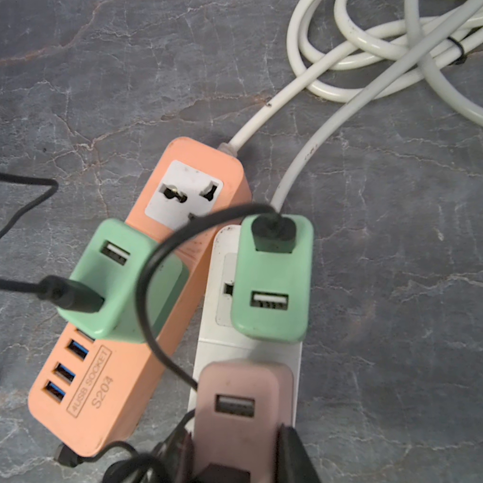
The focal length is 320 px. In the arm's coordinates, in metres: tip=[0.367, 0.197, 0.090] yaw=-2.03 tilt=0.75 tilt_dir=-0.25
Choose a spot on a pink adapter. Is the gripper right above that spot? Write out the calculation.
Pink adapter: at (239, 395)
Where the gripper would land: (231, 449)
Gap right in the image ≈ 0.005 m
Gap up in the image ≈ 0.016 m
Image right, in the arm's axes = (cos(yaw), sin(yaw)) = (cos(-2.03), sin(-2.03)) = (-0.443, -0.896)
Image up, in the arm's axes = (-sin(yaw), cos(yaw)) = (0.896, -0.443)
Move = gap right × image right + gap up × image up = 0.005 × (-0.443, -0.896) + 0.016 × (0.896, -0.443) = (0.012, -0.012) m
Target = tip + move = (0.367, 0.197) + (0.012, -0.012) = (0.379, 0.185) m
Length of the move = √(0.012² + (-0.012)²) = 0.017 m
Lined up (within 0.02 m)? 0.017 < 0.02, so yes
